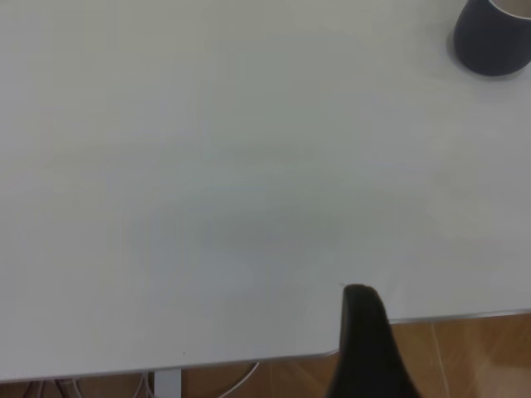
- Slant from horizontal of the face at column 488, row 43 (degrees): 79
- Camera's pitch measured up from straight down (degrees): 25
